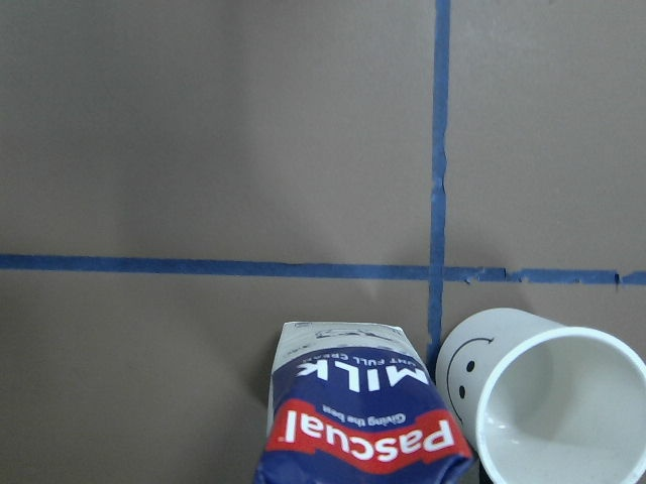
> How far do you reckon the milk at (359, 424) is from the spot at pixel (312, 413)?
Somewhere around 0.7 inches.
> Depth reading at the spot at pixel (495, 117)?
The spot at pixel (495, 117) sits about 12.1 inches away.
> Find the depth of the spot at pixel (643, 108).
Approximately 12.3 inches.
